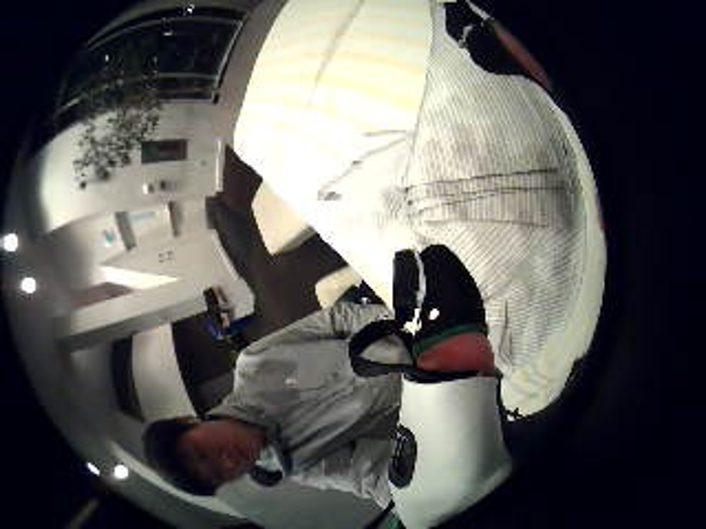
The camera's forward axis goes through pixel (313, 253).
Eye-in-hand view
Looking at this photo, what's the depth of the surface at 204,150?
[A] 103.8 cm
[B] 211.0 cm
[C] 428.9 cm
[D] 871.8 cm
B
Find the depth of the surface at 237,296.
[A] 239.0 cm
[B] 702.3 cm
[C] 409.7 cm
A
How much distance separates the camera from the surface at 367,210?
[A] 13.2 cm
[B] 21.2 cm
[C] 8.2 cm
B
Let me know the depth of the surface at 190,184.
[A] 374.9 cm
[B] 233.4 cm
B
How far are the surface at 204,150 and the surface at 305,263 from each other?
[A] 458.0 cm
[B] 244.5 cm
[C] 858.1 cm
B
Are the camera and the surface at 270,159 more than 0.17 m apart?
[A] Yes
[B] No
A
